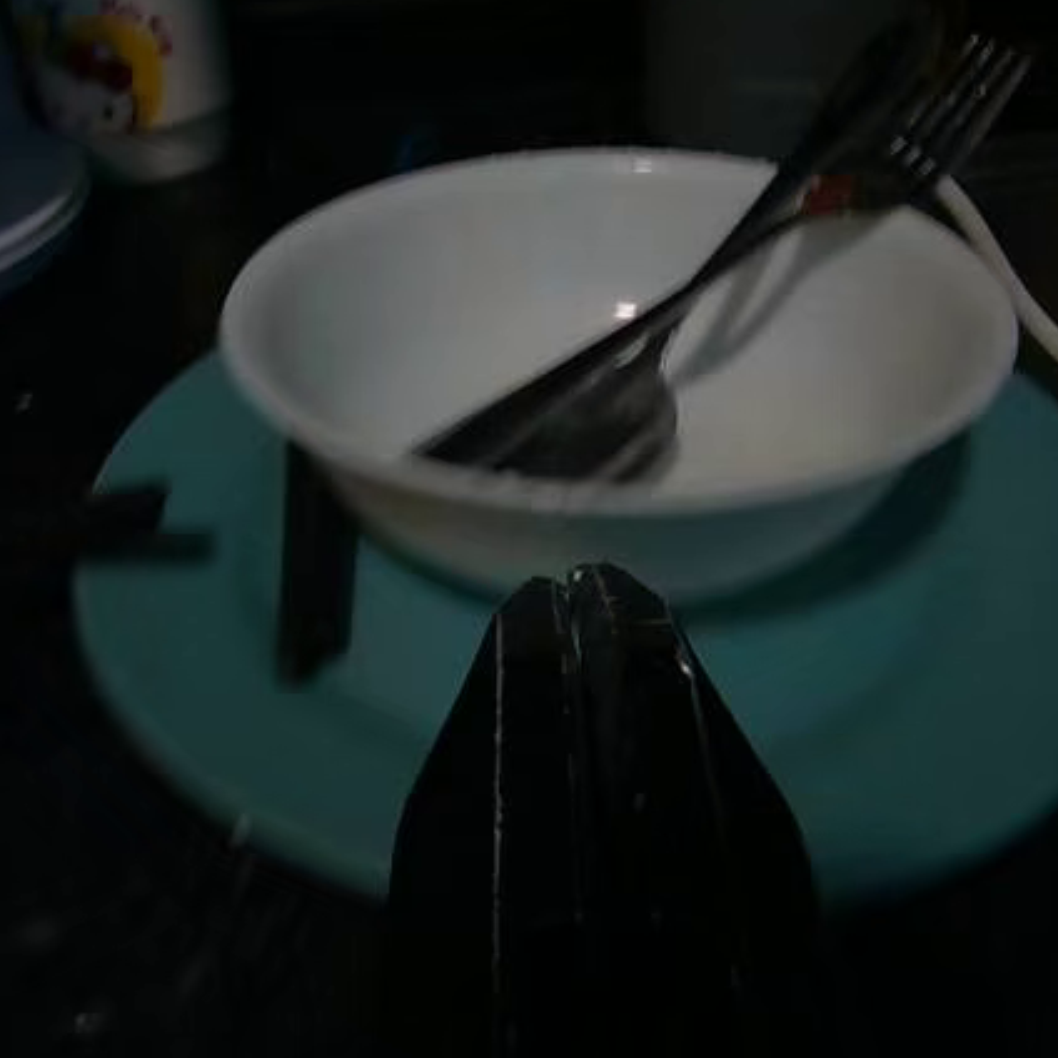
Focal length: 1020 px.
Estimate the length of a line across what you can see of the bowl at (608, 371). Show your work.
True size: about 14.0 cm
Opposite edges: (224, 351), (996, 393)
Size in the image = sqrt((996 - 224)^2 + (393 - 351)^2) = 773 px
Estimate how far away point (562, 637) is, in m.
0.09
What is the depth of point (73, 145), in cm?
42.1
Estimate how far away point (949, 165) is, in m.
0.23
